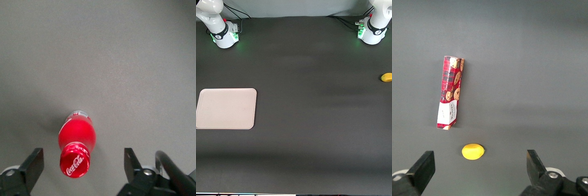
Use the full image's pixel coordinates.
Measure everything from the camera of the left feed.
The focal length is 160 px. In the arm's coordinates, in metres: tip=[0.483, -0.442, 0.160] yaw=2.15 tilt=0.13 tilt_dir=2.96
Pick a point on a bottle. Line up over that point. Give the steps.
Bottle: pixel (76, 141)
Where the gripper would land: (81, 152)
Error right in the picture ≈ -0.004 m
Error up in the picture ≈ 0.010 m
Picture right, in the arm's axes = (cos(yaw), sin(yaw)) = (cos(2.15), sin(2.15)) = (-0.547, 0.837)
Picture up, in the arm's axes = (-sin(yaw), cos(yaw)) = (-0.837, -0.547)
Move = error right × picture right + error up × picture up = -0.004 × (-0.547, 0.837) + 0.010 × (-0.837, -0.547) = (-0.006, -0.009) m
New position = tip + move = (0.483, -0.442) + (-0.006, -0.009) = (0.477, -0.451) m
Length of the move = √((-0.006)² + (-0.009)²) = 0.011 m
Already lined up (within 0.02 m)? 0.011 < 0.02, so yes
